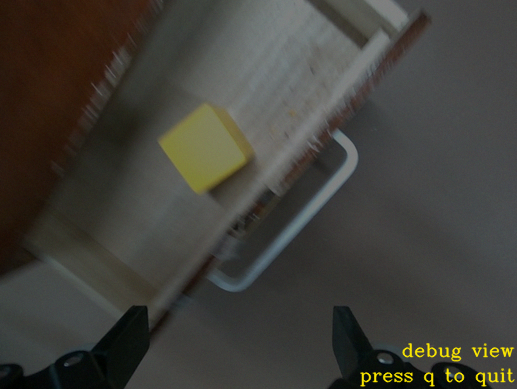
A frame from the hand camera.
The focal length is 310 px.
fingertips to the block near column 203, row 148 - 0.124 meters.
